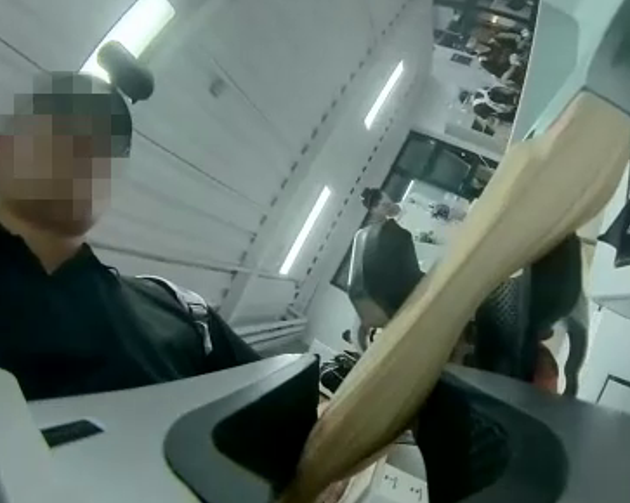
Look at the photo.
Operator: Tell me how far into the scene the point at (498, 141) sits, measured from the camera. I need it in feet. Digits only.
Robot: 11.0
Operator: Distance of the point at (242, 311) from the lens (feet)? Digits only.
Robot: 11.4
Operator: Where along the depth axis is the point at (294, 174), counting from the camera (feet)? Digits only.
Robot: 10.2
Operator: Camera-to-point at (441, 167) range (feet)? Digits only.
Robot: 12.6
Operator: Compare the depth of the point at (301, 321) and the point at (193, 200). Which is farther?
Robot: point at (301, 321)
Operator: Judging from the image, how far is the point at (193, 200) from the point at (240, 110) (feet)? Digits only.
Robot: 2.8
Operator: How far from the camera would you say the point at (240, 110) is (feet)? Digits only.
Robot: 6.9
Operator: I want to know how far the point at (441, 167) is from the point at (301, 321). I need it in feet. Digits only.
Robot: 11.3
